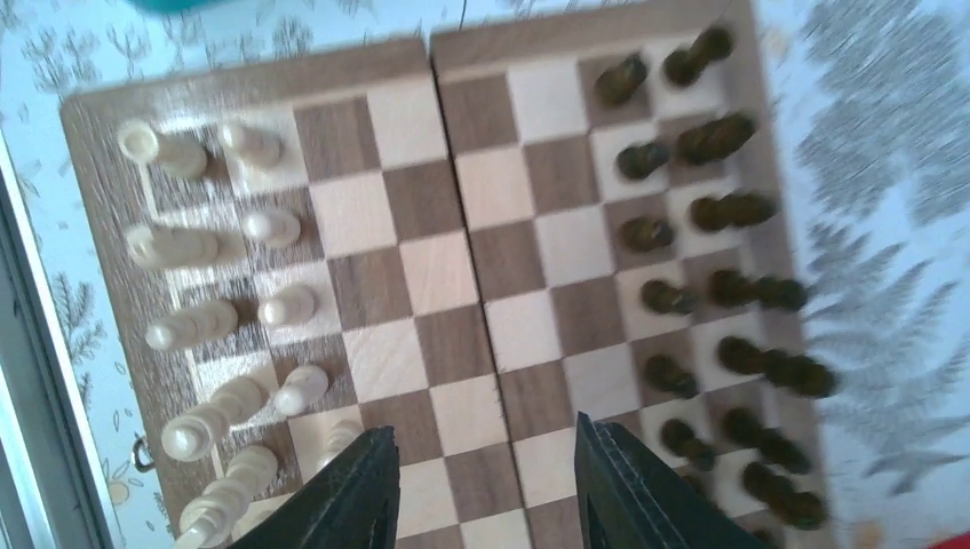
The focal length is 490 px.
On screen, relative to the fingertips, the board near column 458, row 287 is higher.
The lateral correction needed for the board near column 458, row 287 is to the left.
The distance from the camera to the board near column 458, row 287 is 204 millimetres.
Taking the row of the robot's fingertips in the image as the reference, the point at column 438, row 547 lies below it.
